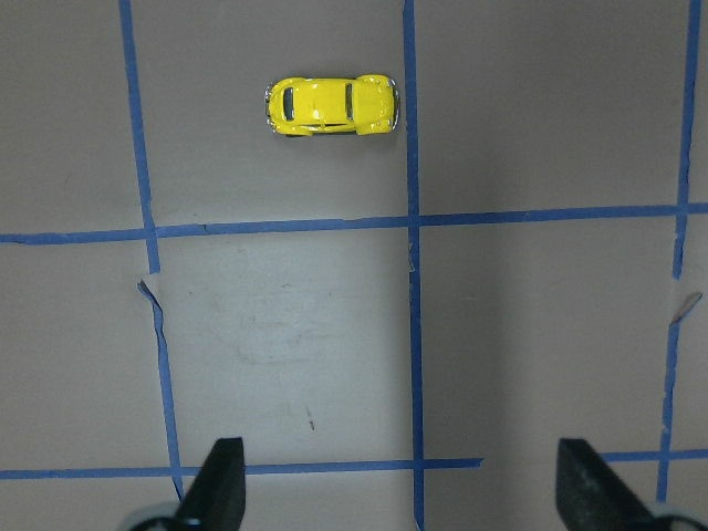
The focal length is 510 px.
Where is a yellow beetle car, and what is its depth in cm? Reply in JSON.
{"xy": [303, 105], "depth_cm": 41.8}
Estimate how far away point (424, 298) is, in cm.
47.8
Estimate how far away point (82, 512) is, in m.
0.520
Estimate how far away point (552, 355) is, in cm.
48.5
